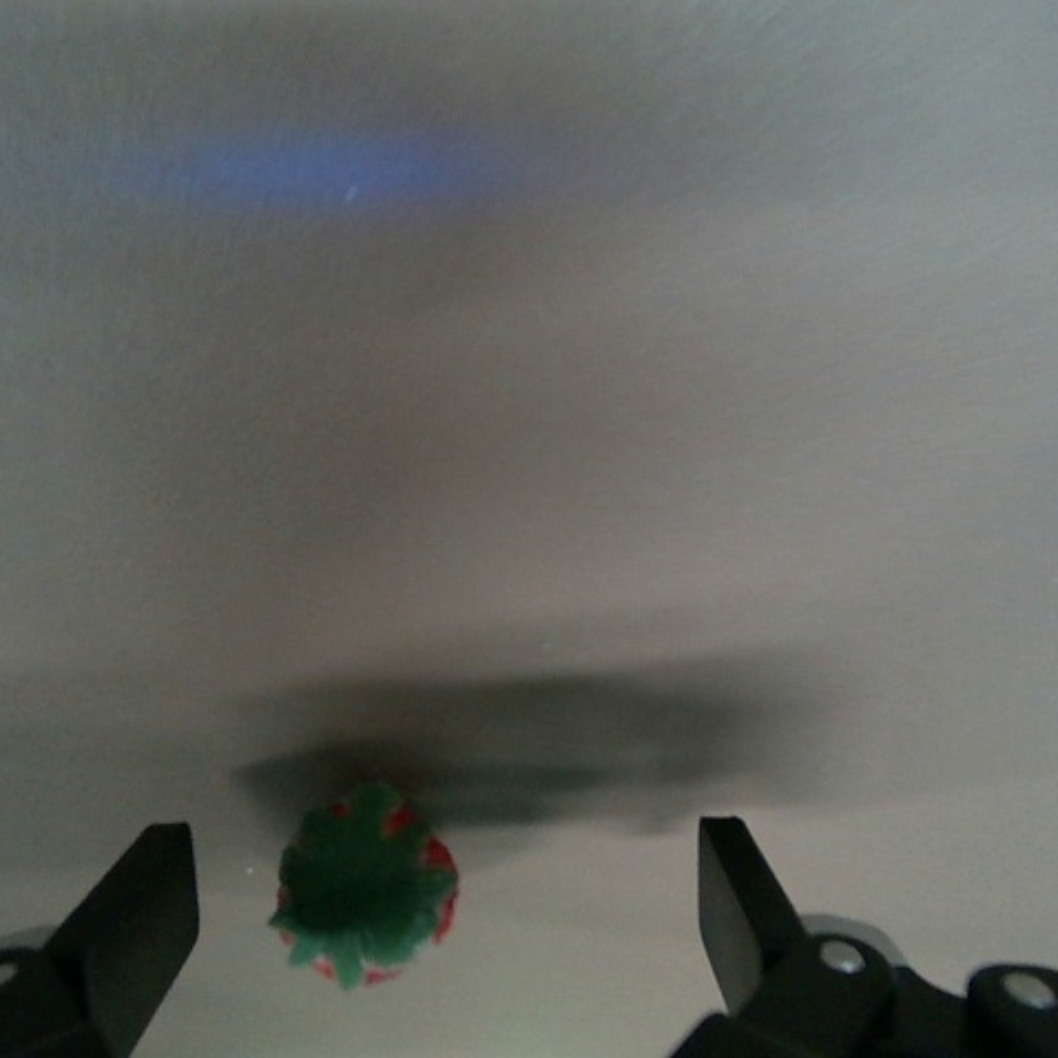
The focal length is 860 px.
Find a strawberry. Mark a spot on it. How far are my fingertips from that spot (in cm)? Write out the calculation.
Where the fingertips would meet: at (449, 842), depth ~ 16.4 cm
Strawberry: at (364, 888), depth ~ 14.6 cm
Forward = object depth - fingertip depth = 14.6 - 16.4 = -1.8 cm
Right of the fingertips ~ -1.3 cm
Down from the fingertips ~ 0.2 cm
Total distance = sqrt(forward**2 + right**2 + down**2) = sqrt((-1.8)**2 + (-1.3)**2 + 0.2**2) = 2.2 cm
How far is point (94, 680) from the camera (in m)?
0.14
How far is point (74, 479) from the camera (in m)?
0.12
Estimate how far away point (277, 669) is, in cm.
14.4
